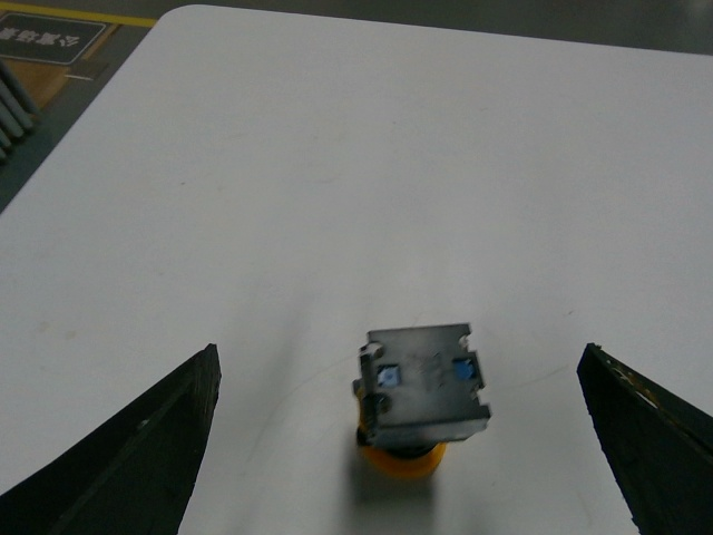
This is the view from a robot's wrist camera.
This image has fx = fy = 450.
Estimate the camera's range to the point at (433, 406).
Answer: The camera is 113 mm from the point at (433, 406).
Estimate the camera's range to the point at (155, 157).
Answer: The camera is 300 mm from the point at (155, 157).
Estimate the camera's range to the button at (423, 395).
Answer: The camera is 114 mm from the button at (423, 395).
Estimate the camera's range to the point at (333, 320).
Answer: The camera is 225 mm from the point at (333, 320).
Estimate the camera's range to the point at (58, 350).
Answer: The camera is 214 mm from the point at (58, 350).
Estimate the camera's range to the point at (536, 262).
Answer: The camera is 252 mm from the point at (536, 262).
